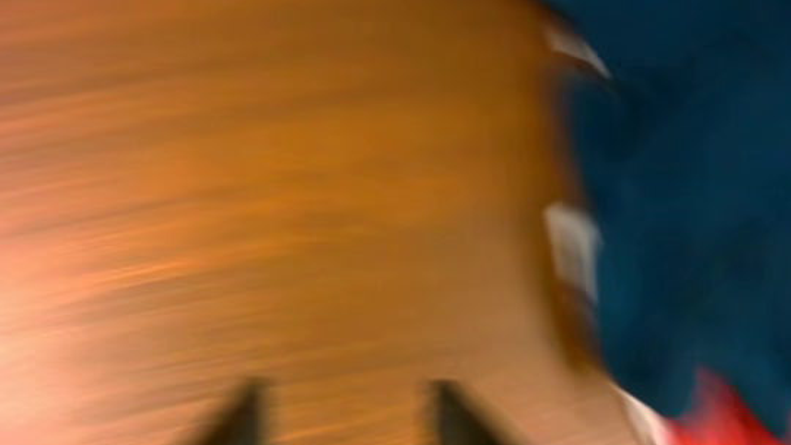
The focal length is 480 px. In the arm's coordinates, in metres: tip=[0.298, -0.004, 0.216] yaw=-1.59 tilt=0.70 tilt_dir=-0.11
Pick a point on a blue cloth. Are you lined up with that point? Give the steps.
Blue cloth: at (700, 132)
Spot straight below the gripper: (332, 370)
Offset right in the picture ≈ 0.256 m
Offset up in the picture ≈ 0.164 m
Picture right, in the arm's axes = (cos(yaw), sin(yaw)) = (cos(-1.59), sin(-1.59)) = (-0.019, -1.000)
Picture up, in the arm's axes = (-sin(yaw), cos(yaw)) = (1.000, -0.019)
Move = offset right * picture right + offset up * picture up = 0.256 * (-0.019, -1.000) + 0.164 * (1.000, -0.019) = (0.159, -0.259) m
Goal = tip + move = (0.298, -0.004) + (0.159, -0.259) = (0.457, -0.263) m
Distance to move = sqrt(0.159^2 + (-0.259)^2) = 0.304 m
Lined up (within 0.02 m)? 0.304 >= 0.02, so no
